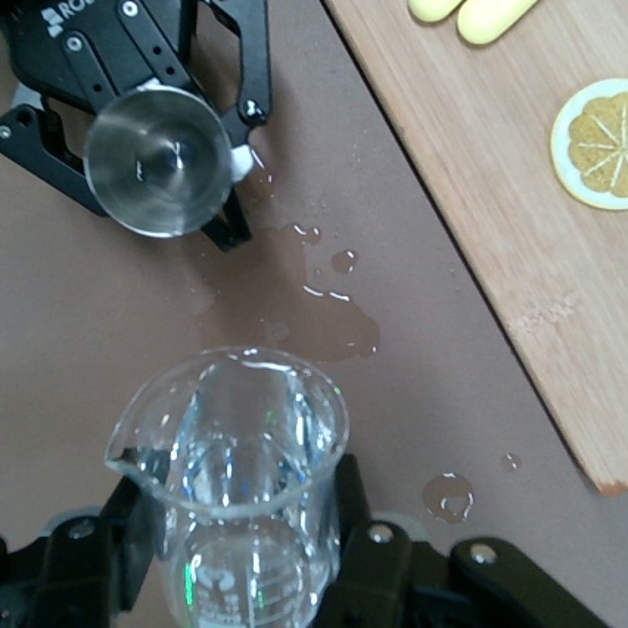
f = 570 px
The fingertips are 15 centimetres off the tabletop.
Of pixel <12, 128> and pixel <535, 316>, pixel <12, 128> is higher.
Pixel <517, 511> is 0 centimetres above the tabletop.
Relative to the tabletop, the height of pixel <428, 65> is 2 centimetres.
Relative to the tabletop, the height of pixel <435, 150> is 2 centimetres.
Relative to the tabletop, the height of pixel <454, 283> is 0 centimetres.
